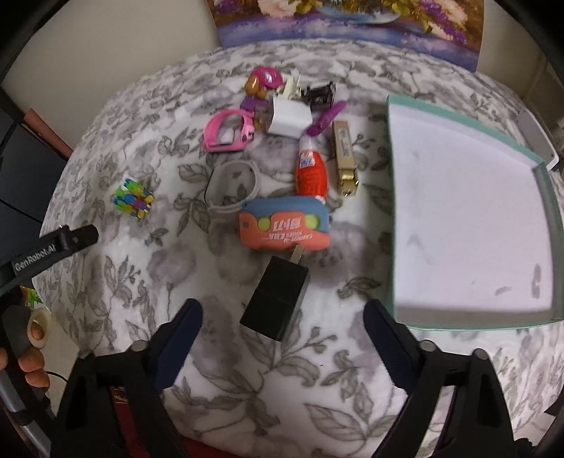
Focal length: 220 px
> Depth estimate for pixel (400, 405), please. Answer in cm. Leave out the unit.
12.0
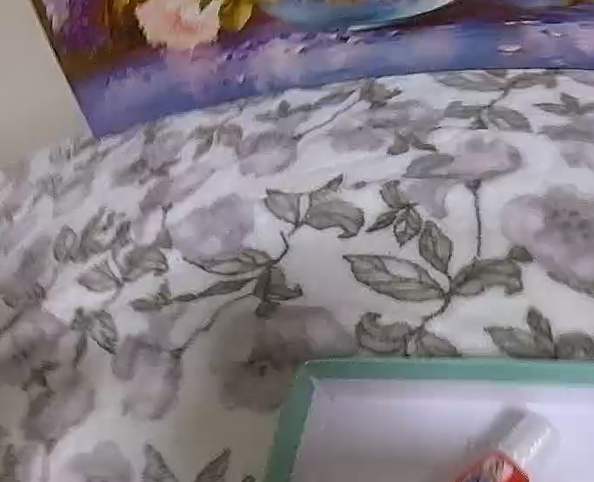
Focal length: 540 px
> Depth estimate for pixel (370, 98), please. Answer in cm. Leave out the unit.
39.4
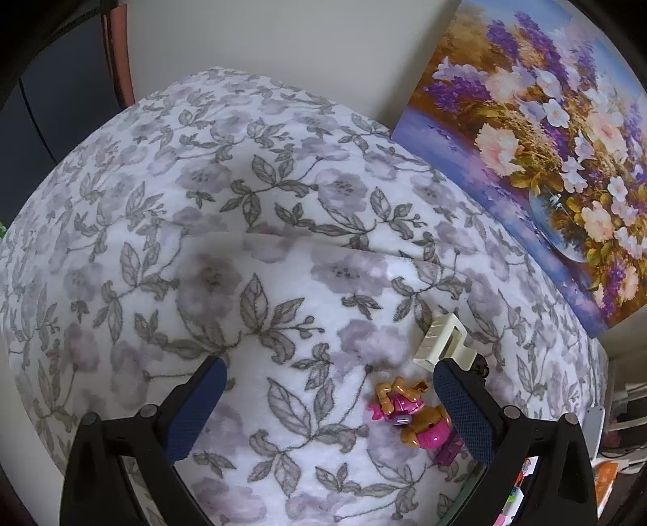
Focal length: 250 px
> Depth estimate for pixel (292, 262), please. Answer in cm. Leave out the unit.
22.8
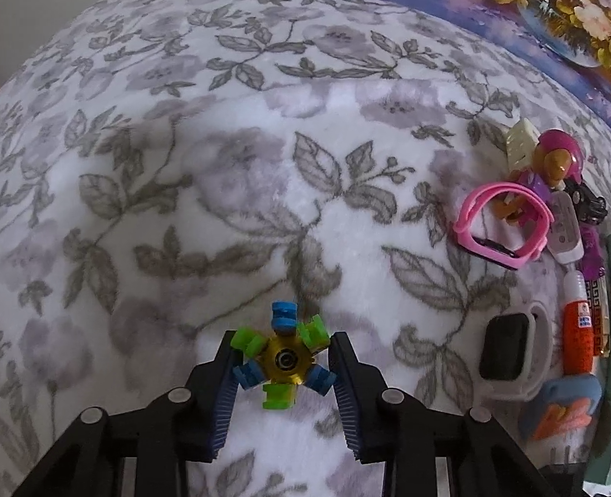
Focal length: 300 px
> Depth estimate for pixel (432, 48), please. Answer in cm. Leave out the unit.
24.8
